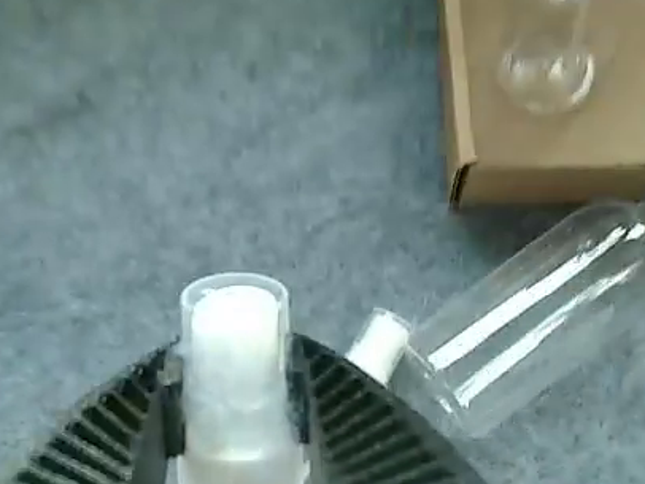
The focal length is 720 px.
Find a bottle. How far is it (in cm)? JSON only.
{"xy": [504, 340], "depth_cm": 26.5}
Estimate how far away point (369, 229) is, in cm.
29.2
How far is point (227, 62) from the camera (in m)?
0.324
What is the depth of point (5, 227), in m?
0.325
